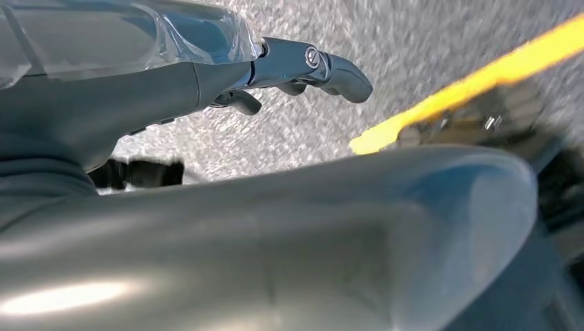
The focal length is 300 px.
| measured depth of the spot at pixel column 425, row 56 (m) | 0.427 |
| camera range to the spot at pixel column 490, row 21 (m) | 0.379 |
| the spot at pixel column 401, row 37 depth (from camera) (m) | 0.432 |
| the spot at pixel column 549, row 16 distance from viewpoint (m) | 0.354 |
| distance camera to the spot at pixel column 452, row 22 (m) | 0.398 |
